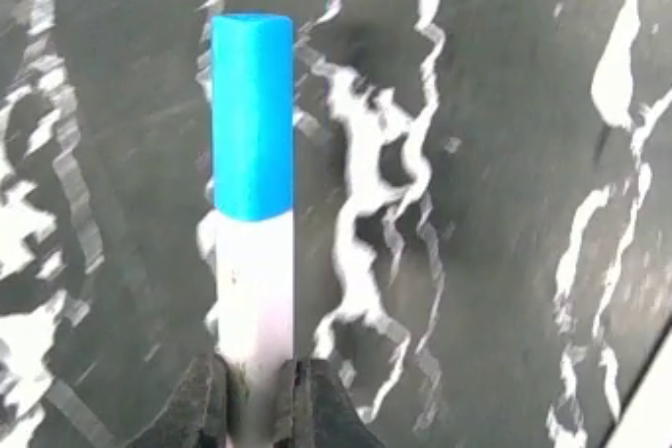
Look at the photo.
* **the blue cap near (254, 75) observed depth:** 5 inches
